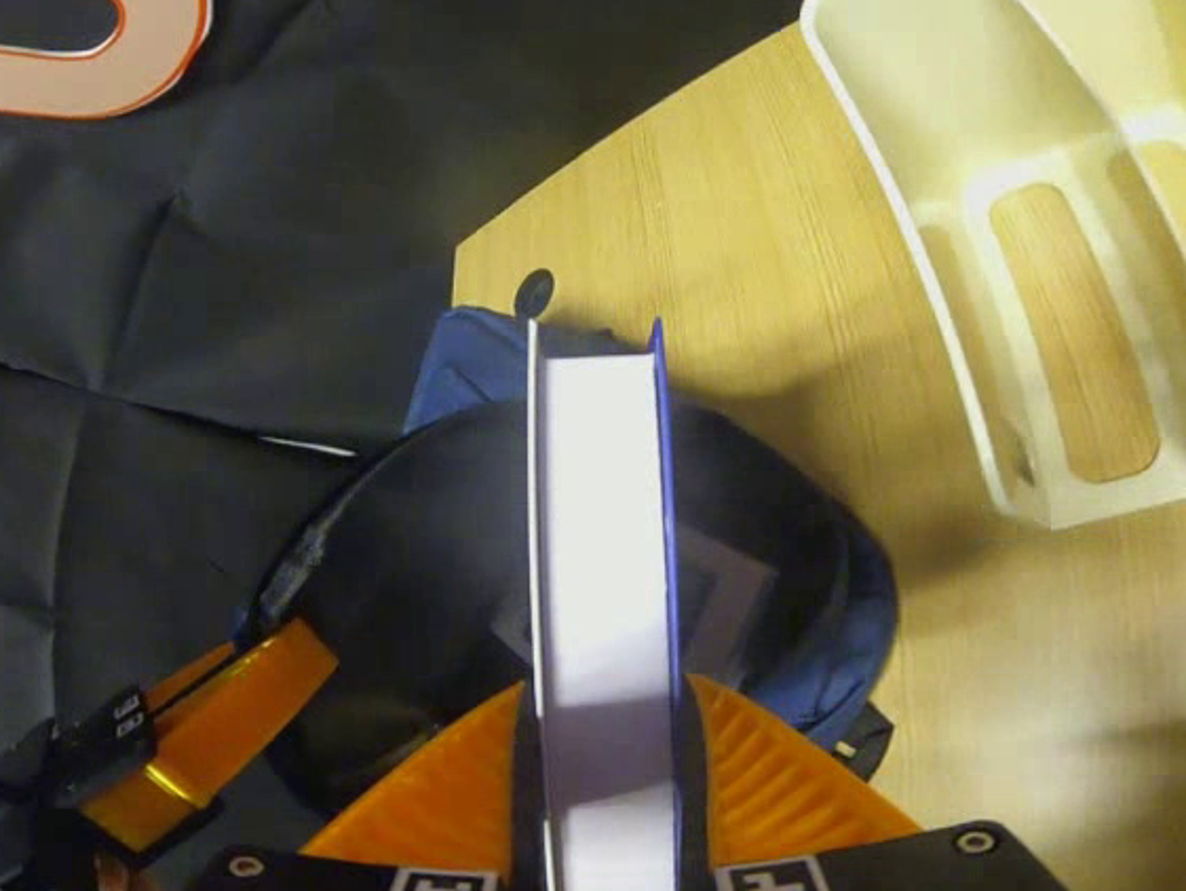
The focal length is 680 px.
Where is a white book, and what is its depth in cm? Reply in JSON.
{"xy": [602, 446], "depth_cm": 16.5}
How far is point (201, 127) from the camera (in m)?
0.458
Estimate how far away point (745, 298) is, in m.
0.465
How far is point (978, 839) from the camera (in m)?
0.061
